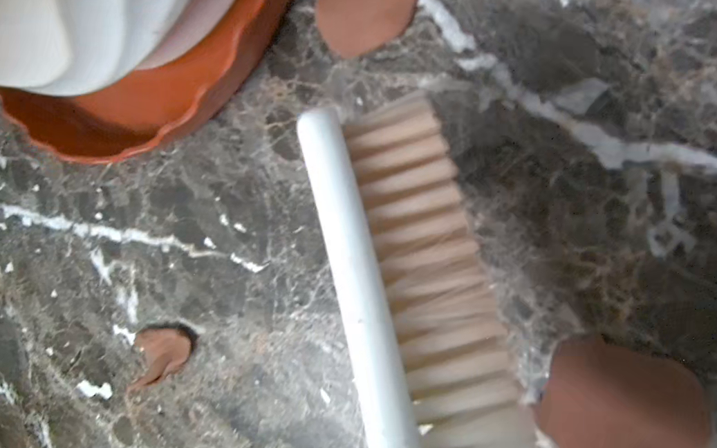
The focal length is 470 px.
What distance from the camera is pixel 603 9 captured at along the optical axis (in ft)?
0.421

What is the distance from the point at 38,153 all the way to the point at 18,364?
0.124m

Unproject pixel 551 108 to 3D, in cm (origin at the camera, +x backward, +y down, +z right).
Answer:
(-13.5, -3.0, 5.6)

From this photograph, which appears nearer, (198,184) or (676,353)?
(676,353)

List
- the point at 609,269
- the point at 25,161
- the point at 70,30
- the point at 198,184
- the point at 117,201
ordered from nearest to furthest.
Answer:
the point at 609,269 < the point at 70,30 < the point at 198,184 < the point at 117,201 < the point at 25,161

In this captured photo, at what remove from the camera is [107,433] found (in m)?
0.254

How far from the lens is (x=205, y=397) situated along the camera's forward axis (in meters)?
0.212

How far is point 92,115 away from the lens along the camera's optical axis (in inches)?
9.08

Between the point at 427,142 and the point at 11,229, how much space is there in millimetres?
288

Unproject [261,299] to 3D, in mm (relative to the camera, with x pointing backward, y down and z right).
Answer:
(-193, 30, -39)

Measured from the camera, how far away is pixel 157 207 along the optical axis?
0.738ft

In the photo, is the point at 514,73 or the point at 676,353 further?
the point at 514,73

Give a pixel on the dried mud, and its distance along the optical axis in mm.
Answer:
(623, 411), 121 mm

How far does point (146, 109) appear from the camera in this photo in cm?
21.7

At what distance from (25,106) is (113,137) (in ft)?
0.133

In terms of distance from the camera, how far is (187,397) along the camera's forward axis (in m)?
0.219

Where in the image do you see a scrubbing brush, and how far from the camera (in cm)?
(367, 310), 8.4 cm

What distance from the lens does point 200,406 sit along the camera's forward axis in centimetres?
21.5

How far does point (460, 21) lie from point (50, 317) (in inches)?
10.39
